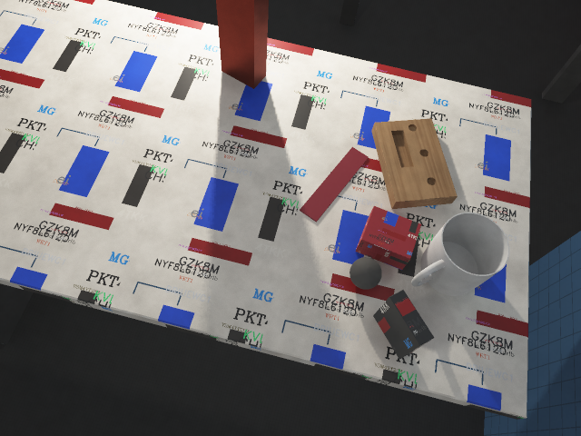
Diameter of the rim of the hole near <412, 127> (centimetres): 1.3cm
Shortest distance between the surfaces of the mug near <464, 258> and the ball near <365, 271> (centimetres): 3.9cm
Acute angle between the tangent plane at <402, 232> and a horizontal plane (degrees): 0 degrees
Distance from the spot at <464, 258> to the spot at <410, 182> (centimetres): 13.4cm
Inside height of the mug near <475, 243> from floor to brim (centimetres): 8.6cm
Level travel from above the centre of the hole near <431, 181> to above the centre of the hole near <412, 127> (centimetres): 9.9cm
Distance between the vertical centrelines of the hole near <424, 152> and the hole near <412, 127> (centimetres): 4.9cm
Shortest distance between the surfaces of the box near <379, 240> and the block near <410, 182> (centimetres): 3.0cm
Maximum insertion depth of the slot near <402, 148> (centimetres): 1.2cm
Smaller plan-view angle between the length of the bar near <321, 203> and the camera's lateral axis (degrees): 54 degrees
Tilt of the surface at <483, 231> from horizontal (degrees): 89 degrees
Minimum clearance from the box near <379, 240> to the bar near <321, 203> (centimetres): 5.6cm
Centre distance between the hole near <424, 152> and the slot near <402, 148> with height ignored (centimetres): 3.4cm
